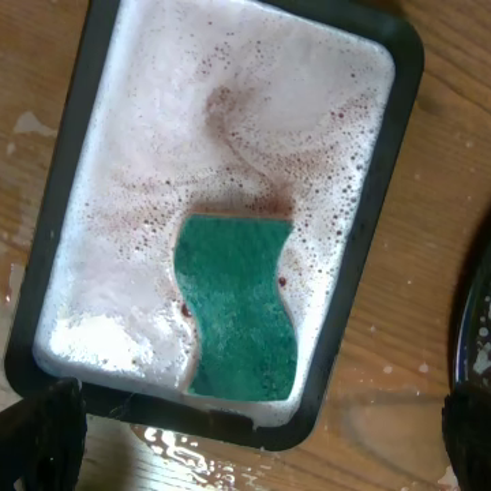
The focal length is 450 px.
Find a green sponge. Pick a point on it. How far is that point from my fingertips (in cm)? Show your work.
Where the fingertips would meet: at (261, 403), depth ≈ 9.5 cm
Green sponge: at (229, 246), depth ≈ 27.2 cm
Ahead = object depth − fingertip depth = 27.2 − 9.5 = 17.7 cm
Right of the fingertips ≈ -2.1 cm
Down from the fingertips ≈ -3.4 cm
Total distance = √(ahead² + right² + down²) = √(17.7² + (-2.1)² + (-3.4)²) = 18.1 cm
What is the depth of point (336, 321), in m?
0.285
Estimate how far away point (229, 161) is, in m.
0.276
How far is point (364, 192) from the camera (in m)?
0.284
